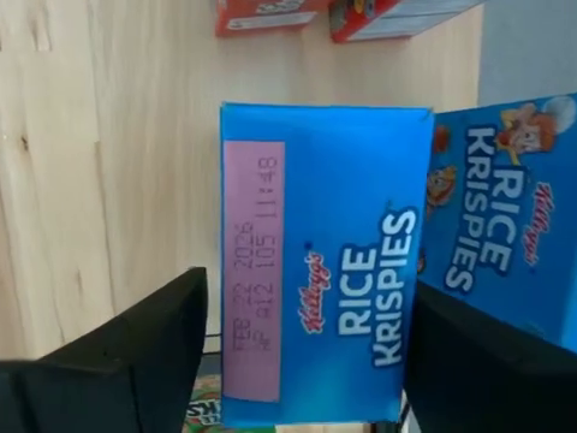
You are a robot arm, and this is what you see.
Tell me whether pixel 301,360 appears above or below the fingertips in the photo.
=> below
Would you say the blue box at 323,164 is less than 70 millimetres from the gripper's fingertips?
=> yes
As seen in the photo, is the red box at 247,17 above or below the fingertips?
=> above
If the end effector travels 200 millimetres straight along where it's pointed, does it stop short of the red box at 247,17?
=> no
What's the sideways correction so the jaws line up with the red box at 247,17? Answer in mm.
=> left 15
